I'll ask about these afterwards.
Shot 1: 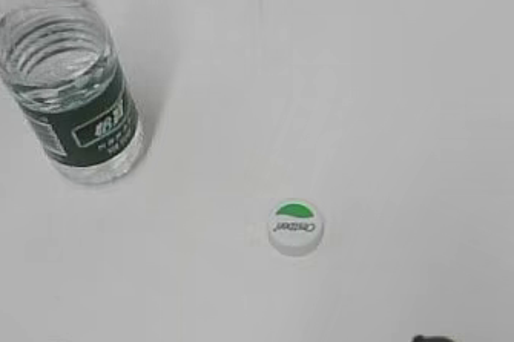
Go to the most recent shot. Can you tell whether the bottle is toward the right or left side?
Left
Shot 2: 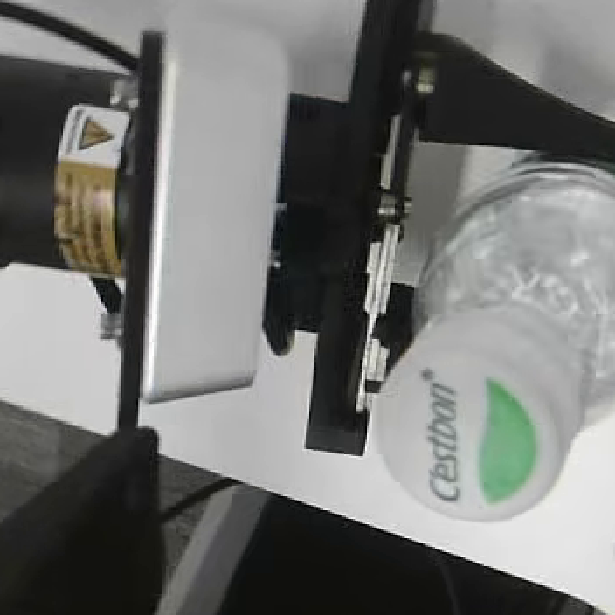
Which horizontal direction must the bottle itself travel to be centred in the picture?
Left
